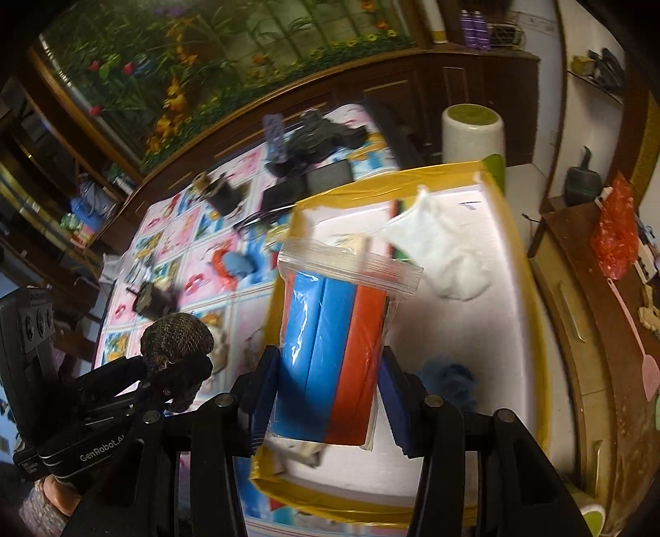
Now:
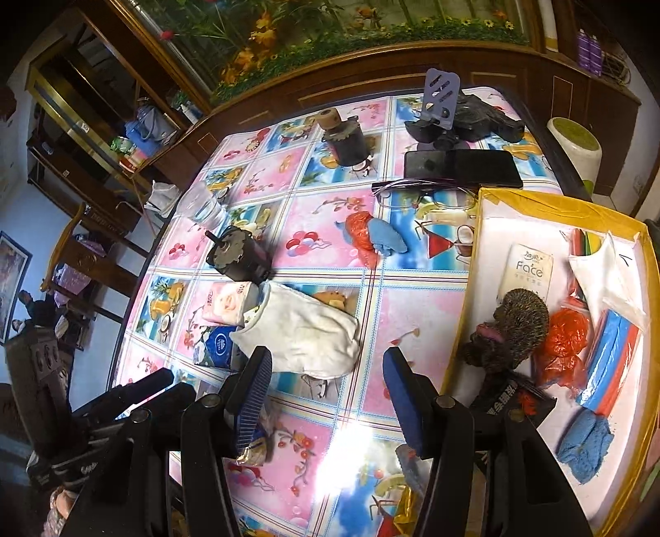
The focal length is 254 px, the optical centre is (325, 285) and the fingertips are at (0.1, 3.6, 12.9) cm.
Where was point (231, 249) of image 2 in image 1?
[145, 298]
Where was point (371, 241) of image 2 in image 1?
[226, 269]
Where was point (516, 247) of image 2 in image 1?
[330, 239]
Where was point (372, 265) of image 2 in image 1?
[233, 288]
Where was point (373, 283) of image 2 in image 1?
[233, 300]
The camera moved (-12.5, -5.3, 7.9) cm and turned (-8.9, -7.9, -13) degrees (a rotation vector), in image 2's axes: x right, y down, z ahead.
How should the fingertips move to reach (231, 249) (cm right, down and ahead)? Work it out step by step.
Match in image 1: (145, 298)
Lens distortion: too large to triangulate
Depth by eye: about 29.7 cm
Right of the camera: about -11.7 cm
Down from the camera: about -4.4 cm
From the fingertips = (right, down, depth) - fingertips = (-11.7, -4.4, 29.7) - (0.1, 3.6, 12.9) = (-11.8, -8.0, 16.8) cm
Between the fingers? no
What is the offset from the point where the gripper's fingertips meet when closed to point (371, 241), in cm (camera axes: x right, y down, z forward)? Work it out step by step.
Match in image 1: (226, 269)
Lens distortion: too large to triangulate
Depth by eye: about 26.1 cm
Right of the camera: about 4.7 cm
Down from the camera: about -4.7 cm
From the fingertips = (right, down, depth) - fingertips = (4.7, -4.7, 26.1) - (0.1, 3.6, 12.9) = (4.6, -8.3, 13.2) cm
Between the fingers? no
